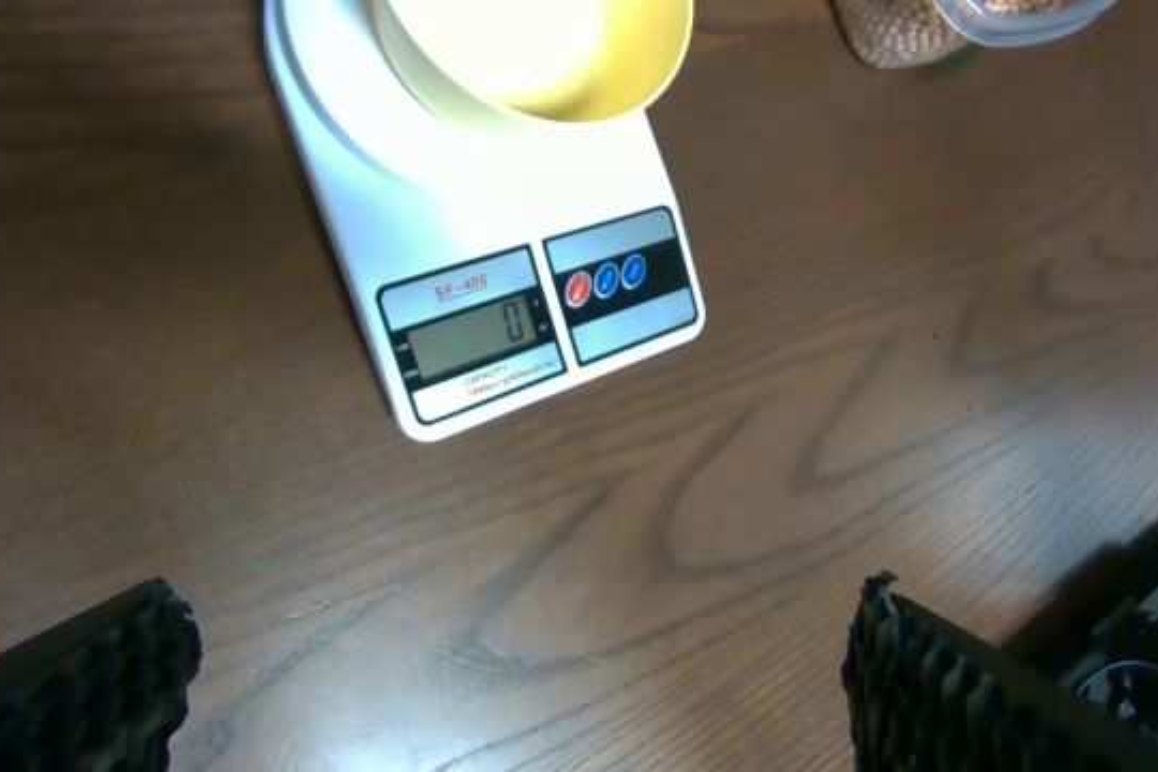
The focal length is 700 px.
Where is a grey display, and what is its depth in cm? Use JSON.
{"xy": [481, 333], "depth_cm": 27.7}
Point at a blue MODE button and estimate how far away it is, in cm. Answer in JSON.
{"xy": [633, 269], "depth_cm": 30.7}
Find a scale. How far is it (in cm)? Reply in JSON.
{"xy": [509, 239], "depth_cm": 28.2}
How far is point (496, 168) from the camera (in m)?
0.278
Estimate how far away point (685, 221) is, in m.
0.344
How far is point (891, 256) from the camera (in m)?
0.397
